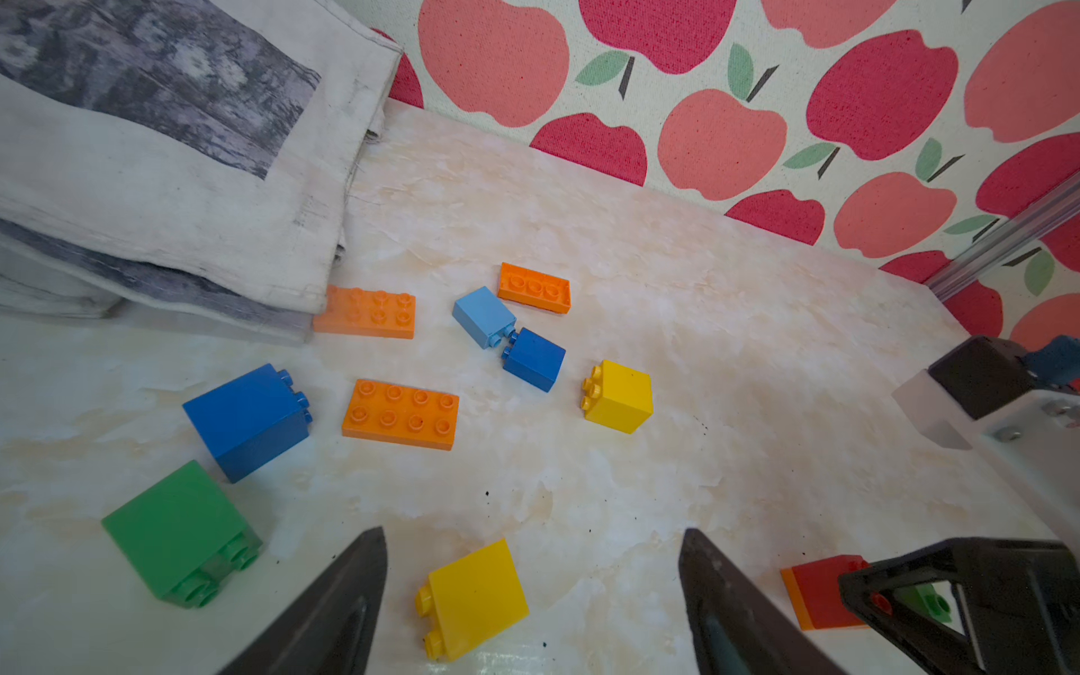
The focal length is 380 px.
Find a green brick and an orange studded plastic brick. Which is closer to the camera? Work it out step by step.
Green brick: pixel (181, 532), depth ≈ 15.0 cm
Orange studded plastic brick: pixel (395, 413), depth ≈ 22.5 cm
Compare the depths: 15.0 < 22.5
Closer to the camera: green brick
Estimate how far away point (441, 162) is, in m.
0.421
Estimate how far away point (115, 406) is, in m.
0.193
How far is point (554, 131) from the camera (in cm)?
53.4
